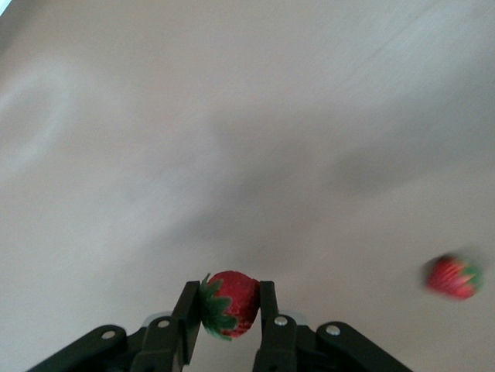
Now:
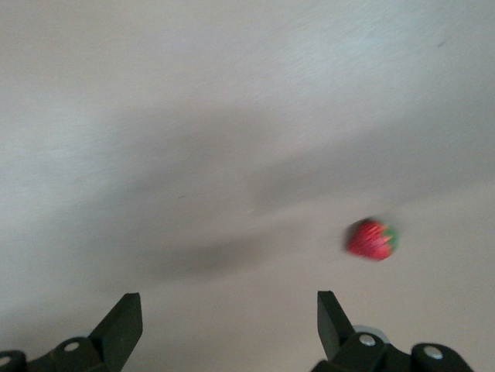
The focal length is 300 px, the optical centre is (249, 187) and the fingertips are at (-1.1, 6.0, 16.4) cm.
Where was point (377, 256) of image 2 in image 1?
[460, 295]
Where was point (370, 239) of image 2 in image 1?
[449, 279]
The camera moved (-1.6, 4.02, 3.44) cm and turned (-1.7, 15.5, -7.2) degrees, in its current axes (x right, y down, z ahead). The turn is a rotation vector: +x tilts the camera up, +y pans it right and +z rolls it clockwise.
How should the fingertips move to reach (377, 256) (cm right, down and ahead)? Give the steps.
Match in image 1: (460, 295)
Lens distortion: small
Corrected for the turn = (460, 295) rotated by (1.7, -15.5, 7.2) degrees = (343, 290)
Shift in x = 343 - 377 = -34 px
Pixels from centre = 343 - 249 = 94 px
Depth = (focal length * move right - pixels from centre * move ahead) / shift = (300 * (-1.6) - 94 * 3.44) / (-34) = (-480 - 323.36) / (-34) = -803.36 / (-34) = 23.6 cm
Right of the camera = (x - centre x) * depth / focal length = (377 - 249) * 23.6 / 300 = 10.1 cm
Down from the camera = (y - centre y) * depth / focal length = (256 - 187) * 23.6 / 300 = 5.4 cm
Offset = (right, down, depth) - fingertips = (10.1, 5.4, 23.6) - (-1.1, 6.0, 16.4) = (11.2, -0.6, 7.2) cm
Would closing now pinch that exact spot? no
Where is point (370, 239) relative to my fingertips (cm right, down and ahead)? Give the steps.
Match in image 1: (449, 279)
Lens distortion: small
Corrected for the turn = (449, 279) rotated by (1.7, -15.5, 7.2) degrees = (336, 275)
Shift in y = 275 - 239 = 36 px
Pixels from centre = 275 - 187 = 88 px
Depth = (focal length * move down - pixels from centre * move ahead) / shift = (300 * 4.02 - 88 * 3.44) / 36 = (1206 - 302.72) / 36 = 903.28 / 36 = 25.1 cm
Right of the camera = (x - centre x) * depth / focal length = (370 - 249) * 25.1 / 300 = 10.1 cm
Down from the camera = (y - centre y) * depth / focal length = (239 - 187) * 25.1 / 300 = 4.4 cm
Offset = (right, down, depth) - fingertips = (10.1, 4.4, 25.1) - (-1.1, 6.0, 16.4) = (11.2, -1.6, 8.7) cm
Would closing now pinch that exact spot? no
